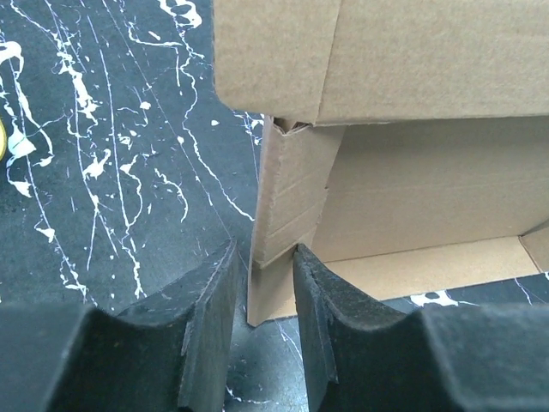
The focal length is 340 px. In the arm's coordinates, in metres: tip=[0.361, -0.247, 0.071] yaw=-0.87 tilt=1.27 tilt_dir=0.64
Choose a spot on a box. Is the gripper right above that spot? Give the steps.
Box: at (405, 149)
Going straight down, the gripper lands at: (264, 251)
Gap right in the image ≈ 0.050 m
Gap up in the image ≈ 0.033 m
Image right, in the arm's axes = (cos(yaw), sin(yaw)) = (cos(-0.87), sin(-0.87)) = (0.645, -0.764)
Image up, in the arm's axes = (-sin(yaw), cos(yaw)) = (0.764, 0.645)
Move = gap right · image right + gap up · image up = 0.050 · (0.645, -0.764) + 0.033 · (0.764, 0.645) = (0.057, -0.017) m
Goal = tip + move = (0.361, -0.247) + (0.057, -0.017) = (0.418, -0.264) m
Length of the move = √(0.057² + (-0.017)²) = 0.059 m
Lined up (within 0.02 m)? 0.059 ≥ 0.02, so no
